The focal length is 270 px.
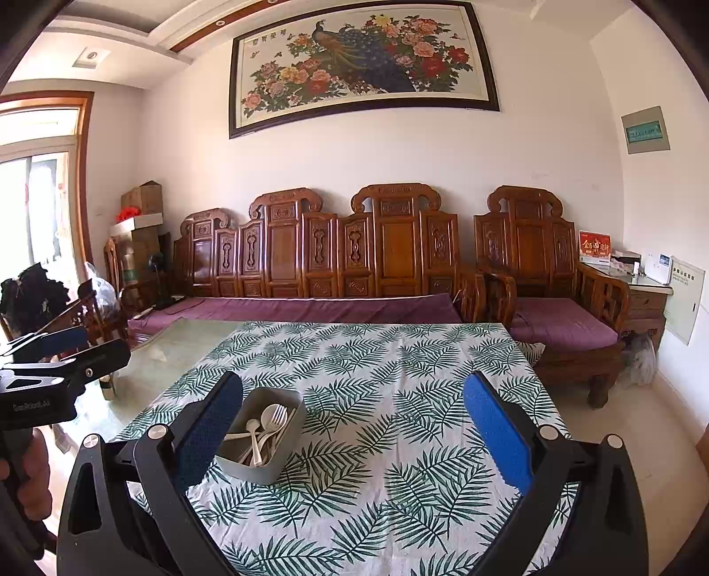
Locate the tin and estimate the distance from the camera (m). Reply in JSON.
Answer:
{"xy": [261, 434], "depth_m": 0.444}

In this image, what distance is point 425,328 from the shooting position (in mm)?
883

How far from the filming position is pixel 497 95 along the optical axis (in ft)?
3.793

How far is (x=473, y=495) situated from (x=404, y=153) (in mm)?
1608

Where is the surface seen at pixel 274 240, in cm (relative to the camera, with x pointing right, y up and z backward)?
(-49.9, 37.3, -167.4)

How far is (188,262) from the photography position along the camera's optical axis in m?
1.851

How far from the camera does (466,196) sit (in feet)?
4.658

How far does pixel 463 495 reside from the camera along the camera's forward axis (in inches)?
12.27

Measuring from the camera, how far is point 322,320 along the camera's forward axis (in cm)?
127.7

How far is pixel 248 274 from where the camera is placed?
1734mm

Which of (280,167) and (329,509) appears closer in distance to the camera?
(329,509)

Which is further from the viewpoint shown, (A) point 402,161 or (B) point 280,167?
(B) point 280,167

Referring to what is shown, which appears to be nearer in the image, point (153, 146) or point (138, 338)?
point (138, 338)

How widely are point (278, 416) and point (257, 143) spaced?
1757 millimetres

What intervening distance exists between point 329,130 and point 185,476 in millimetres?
1783

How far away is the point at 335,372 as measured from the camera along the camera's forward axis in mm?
681

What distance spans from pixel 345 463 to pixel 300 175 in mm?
1618

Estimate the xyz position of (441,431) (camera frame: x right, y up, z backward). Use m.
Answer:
(0.166, -0.250, -0.454)
